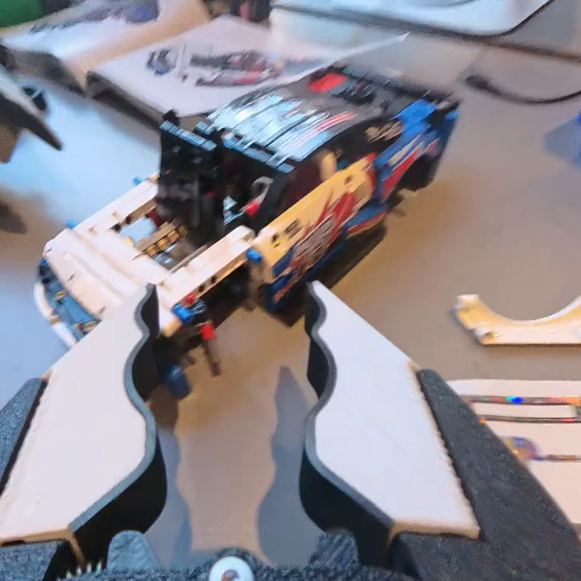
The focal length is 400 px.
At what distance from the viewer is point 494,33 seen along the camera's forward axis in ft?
1.586

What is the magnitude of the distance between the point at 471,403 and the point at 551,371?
49 mm

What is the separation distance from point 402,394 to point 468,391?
13.5 centimetres

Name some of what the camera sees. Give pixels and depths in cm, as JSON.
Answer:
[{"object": "lego car", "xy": [249, 212], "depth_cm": 22.1}]

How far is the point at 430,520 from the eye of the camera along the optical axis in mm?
64

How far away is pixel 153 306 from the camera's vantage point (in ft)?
0.403

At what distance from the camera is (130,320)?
4.17 inches

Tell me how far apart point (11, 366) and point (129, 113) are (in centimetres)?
29.2

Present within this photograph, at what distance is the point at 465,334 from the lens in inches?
9.15

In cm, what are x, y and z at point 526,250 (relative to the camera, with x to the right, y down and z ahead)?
(14.3, -2.2, 27.6)

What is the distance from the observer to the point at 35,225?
0.288 m

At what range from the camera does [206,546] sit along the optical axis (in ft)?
0.510

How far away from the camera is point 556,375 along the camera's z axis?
21.8 cm

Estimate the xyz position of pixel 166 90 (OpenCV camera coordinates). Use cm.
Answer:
(-12.2, -18.8, 38.5)
